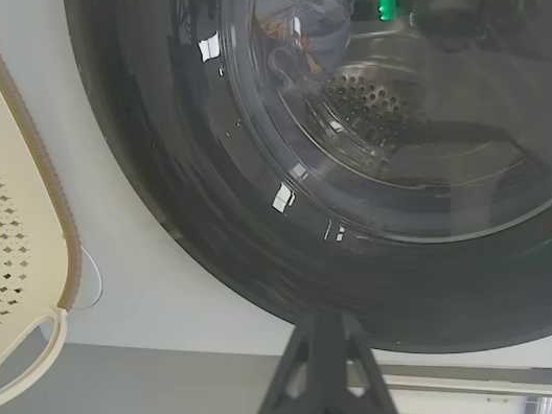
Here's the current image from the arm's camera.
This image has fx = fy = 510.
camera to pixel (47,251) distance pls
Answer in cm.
48.3
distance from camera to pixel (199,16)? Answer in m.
0.351
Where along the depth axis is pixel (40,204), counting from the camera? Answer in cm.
47.3
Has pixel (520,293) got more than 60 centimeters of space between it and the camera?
No.
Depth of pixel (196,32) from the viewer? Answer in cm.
35.4
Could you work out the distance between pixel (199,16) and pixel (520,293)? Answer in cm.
30.2
